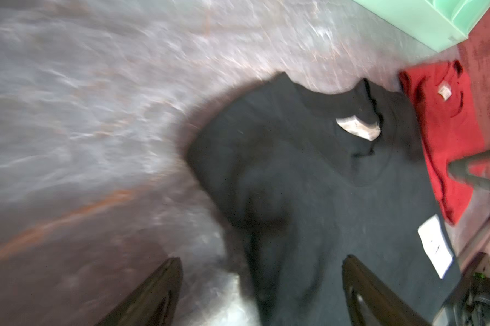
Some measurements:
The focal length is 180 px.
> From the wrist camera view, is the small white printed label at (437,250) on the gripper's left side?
No
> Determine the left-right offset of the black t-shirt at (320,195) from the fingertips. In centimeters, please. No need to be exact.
Roughly 5 centimetres to the right for the black t-shirt.
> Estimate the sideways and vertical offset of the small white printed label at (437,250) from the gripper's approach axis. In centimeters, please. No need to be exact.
The sideways and vertical offset from the gripper's axis to the small white printed label at (437,250) is 23 centimetres to the right and 11 centimetres down.
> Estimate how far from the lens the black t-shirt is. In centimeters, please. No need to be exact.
15 centimetres or so.
